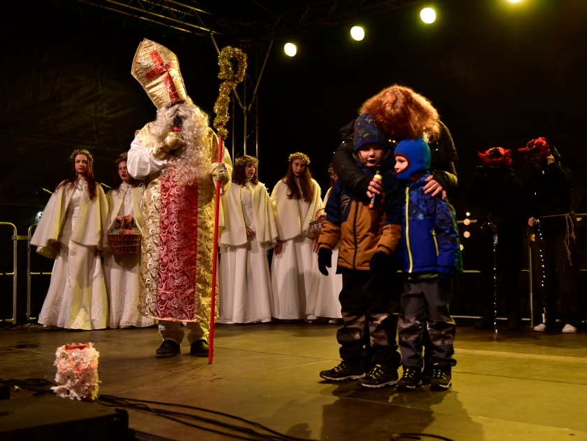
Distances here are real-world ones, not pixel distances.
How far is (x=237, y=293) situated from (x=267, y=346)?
244cm

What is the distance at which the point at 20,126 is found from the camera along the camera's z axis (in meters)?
8.07

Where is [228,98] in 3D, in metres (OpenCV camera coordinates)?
(-0.48, -0.90, 4.79)

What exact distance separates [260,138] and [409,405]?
26.3 ft

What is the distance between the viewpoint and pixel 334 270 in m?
7.66

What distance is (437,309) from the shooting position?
3321 millimetres

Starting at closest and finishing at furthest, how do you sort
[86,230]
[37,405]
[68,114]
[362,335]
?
[37,405] < [362,335] < [86,230] < [68,114]

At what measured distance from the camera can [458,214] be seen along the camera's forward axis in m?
8.58

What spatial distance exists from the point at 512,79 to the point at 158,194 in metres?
5.35

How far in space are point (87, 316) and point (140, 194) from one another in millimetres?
1502

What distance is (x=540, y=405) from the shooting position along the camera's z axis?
2.92m

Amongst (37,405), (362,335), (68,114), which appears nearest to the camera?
(37,405)

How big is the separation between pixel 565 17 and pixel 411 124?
18.1 ft

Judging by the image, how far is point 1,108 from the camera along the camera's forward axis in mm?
7920

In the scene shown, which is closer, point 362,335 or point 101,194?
point 362,335

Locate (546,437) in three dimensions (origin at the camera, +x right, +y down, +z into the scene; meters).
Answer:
(0.92, 0.79, 2.36)

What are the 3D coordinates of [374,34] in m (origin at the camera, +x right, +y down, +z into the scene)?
(1.16, -2.66, 9.28)

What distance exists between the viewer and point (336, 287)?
300 inches

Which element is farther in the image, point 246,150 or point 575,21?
point 246,150

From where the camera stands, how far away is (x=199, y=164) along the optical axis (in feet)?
15.7

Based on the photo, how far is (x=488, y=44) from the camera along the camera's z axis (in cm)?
836

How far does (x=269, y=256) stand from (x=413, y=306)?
7.07 meters

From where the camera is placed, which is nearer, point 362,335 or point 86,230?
point 362,335
